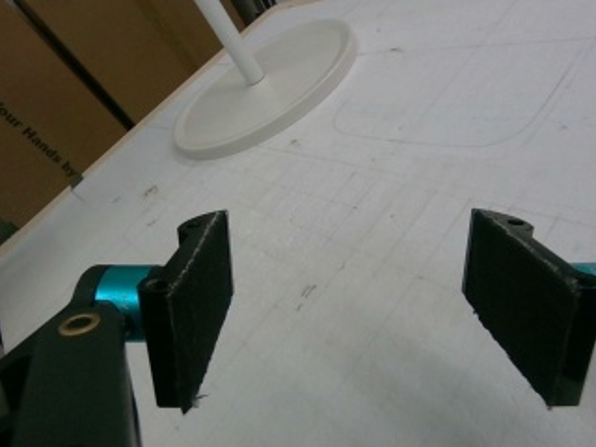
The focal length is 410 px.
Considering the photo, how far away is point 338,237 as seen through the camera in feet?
0.726

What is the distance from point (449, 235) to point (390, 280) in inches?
1.36

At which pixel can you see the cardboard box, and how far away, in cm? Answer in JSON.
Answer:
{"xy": [8, 121], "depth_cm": 160.2}

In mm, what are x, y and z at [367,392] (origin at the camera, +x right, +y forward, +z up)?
(27, 157, -66)

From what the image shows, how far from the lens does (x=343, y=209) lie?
0.769ft

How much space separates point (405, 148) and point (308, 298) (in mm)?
110

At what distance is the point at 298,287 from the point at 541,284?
0.148 m

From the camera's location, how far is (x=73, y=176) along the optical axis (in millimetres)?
1785

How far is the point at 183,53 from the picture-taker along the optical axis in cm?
186.7

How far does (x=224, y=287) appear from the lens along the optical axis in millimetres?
107

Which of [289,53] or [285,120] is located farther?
[289,53]

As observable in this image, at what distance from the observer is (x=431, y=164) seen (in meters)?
0.223

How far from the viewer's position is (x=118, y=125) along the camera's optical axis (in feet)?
5.978

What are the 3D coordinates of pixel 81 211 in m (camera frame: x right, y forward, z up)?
(-0.235, 0.443, 0.013)

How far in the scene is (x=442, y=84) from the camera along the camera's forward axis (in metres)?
0.268

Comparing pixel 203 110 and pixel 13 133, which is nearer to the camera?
pixel 203 110

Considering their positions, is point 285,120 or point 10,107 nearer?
point 285,120

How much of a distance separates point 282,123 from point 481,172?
179 mm
